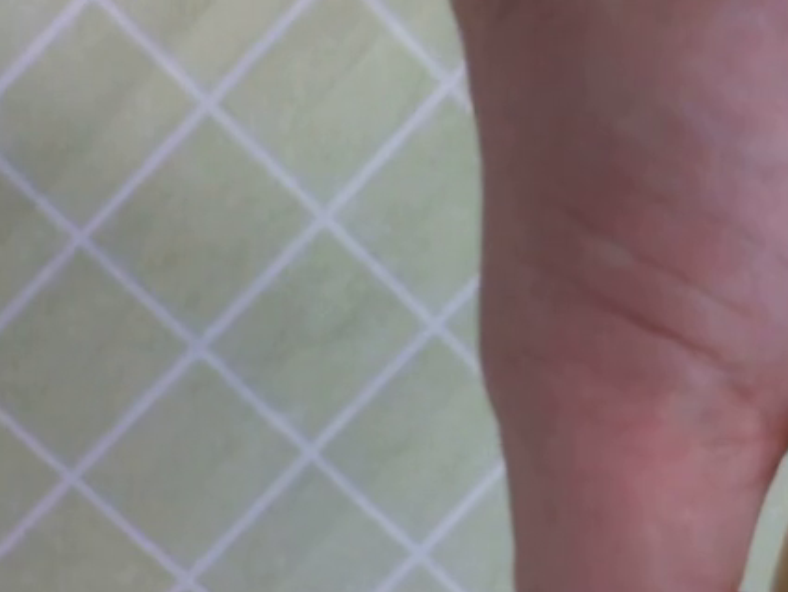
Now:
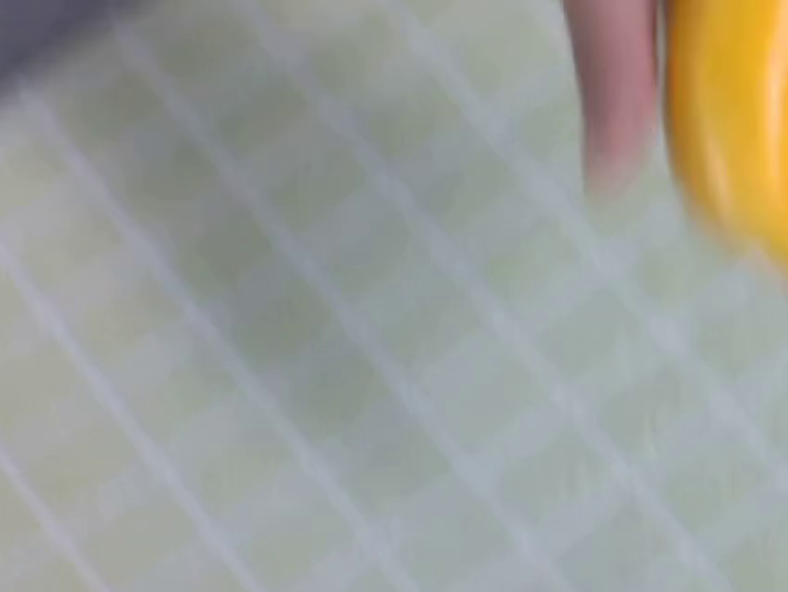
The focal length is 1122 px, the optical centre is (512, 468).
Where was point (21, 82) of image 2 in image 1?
out of view
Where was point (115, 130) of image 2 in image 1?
out of view
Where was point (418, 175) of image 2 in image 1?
[271, 385]
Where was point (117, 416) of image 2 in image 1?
out of view
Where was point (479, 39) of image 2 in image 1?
[327, 160]
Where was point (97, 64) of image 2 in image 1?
out of view
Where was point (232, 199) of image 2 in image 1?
out of view
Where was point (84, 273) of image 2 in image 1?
out of view
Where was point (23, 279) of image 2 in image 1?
out of view
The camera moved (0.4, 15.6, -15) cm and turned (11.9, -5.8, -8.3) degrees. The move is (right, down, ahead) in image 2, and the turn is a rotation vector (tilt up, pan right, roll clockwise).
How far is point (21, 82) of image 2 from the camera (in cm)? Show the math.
In image 1: out of view, so can't triangulate
Depth ≈ 48.3 cm
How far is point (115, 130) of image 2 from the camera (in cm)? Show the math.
In image 1: out of view, so can't triangulate
Depth ≈ 47.7 cm
